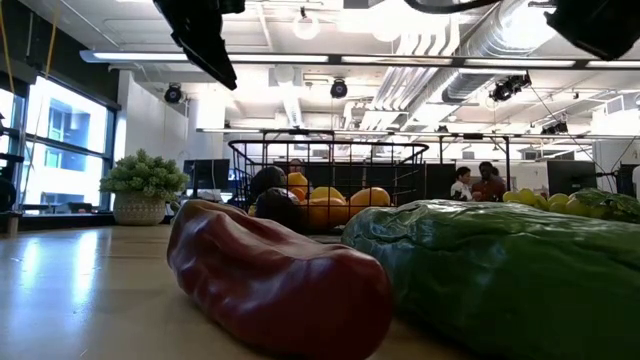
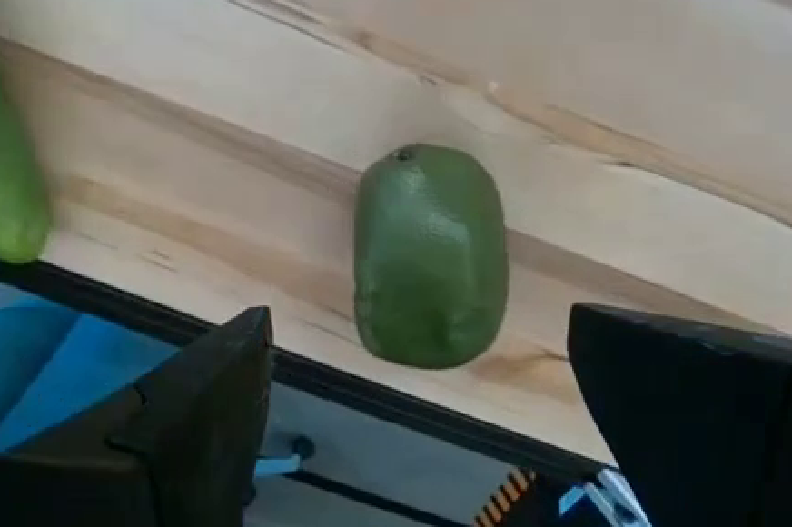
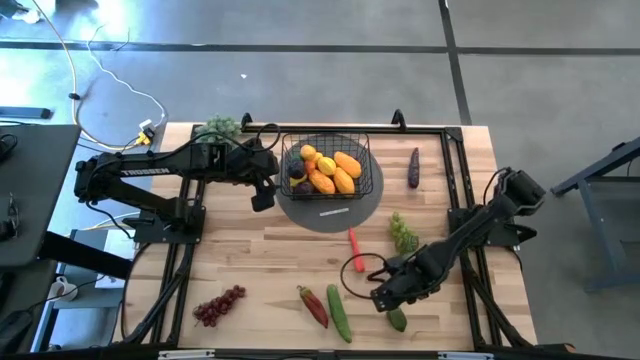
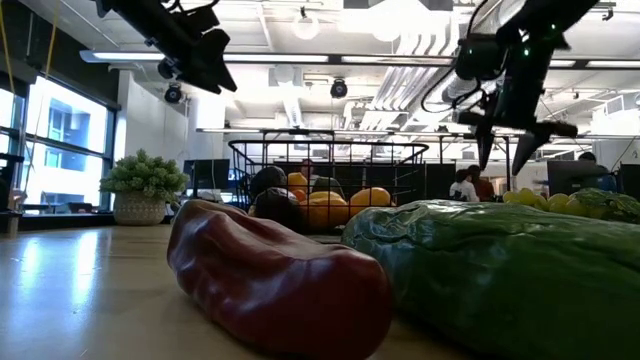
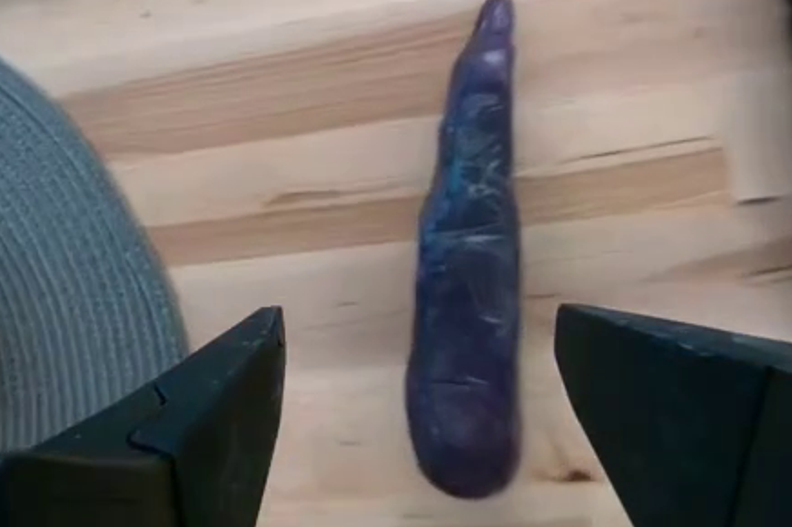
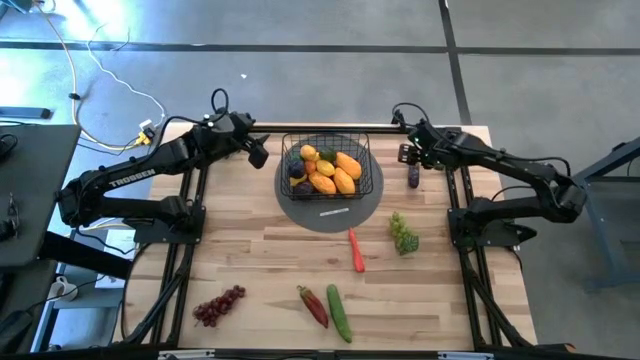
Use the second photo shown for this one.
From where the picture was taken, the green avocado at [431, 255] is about 15.3 cm away.
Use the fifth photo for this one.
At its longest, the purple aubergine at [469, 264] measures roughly 14.9 cm.
